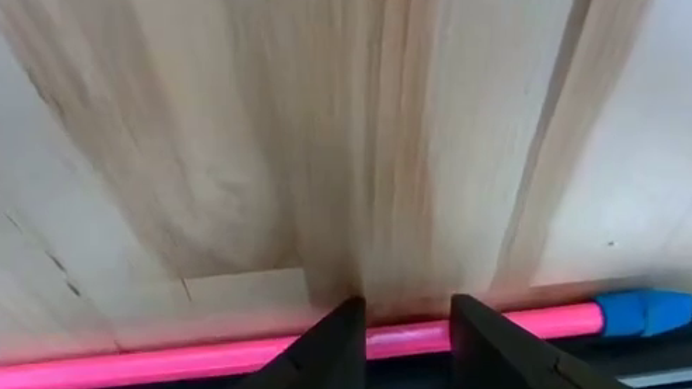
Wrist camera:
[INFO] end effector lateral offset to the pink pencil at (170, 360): 6 cm to the left
